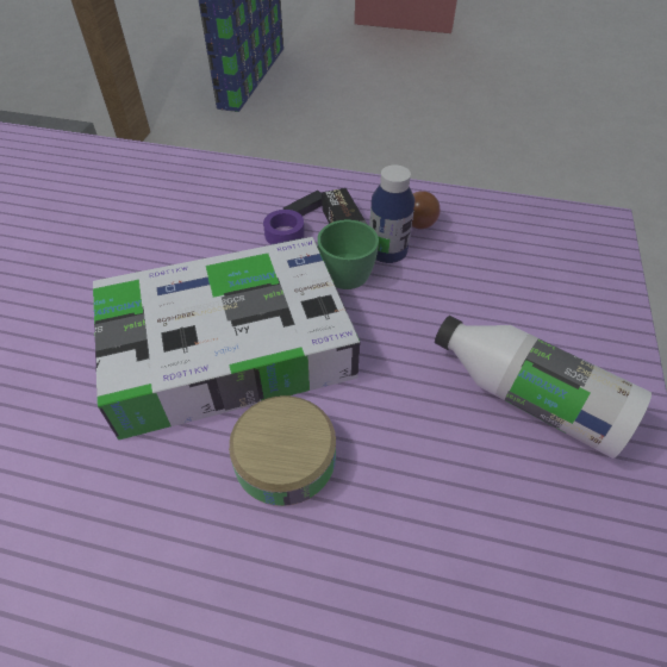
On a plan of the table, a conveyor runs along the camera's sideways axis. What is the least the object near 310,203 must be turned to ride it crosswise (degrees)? 49 degrees
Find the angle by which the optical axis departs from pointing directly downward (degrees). 40 degrees
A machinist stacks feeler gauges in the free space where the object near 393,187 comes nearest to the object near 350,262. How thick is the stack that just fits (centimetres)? 0.8 centimeters
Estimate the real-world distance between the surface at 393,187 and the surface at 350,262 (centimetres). 8.7 centimeters
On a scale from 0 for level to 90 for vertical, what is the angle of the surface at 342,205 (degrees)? 0 degrees
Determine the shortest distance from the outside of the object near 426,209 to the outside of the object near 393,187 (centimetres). 1.6 centimeters
